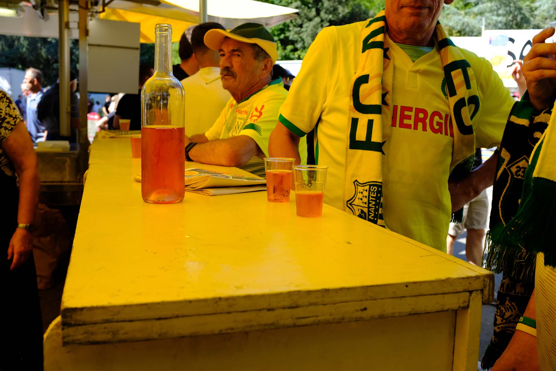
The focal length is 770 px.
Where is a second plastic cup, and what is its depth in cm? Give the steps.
Location: (309, 189)
Edge pixels: (308, 217), (310, 164)
Apparent size = sqrt((310 - 308)**2 + (217 - 164)**2) = 53 px
Actual size ~ 9.7 cm
Distance = focal length * actual size / apparent size = 770 * 9.7 / 53 = 140.9 cm
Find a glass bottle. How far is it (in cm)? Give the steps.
Location: (162, 127)
Edge pixels: (162, 24), (162, 202)
Apparent size = 202 - 24 = 178 px
Actual size ~ 34.2 cm
Distance = focal length * actual size / apparent size = 770 * 34.2 / 178 = 147.9 cm
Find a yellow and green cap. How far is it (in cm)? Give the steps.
Location: (244, 36)
Edge pixels: (204, 34), (275, 41)
Apparent size = sqrt((275 - 204)**2 + (41 - 34)**2) = 71 px
Actual size ~ 22.6 cm
Distance = focal length * actual size / apparent size = 770 * 22.6 / 71 = 245.1 cm
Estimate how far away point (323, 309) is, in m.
1.111
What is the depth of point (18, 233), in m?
2.210
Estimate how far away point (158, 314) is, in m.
1.069
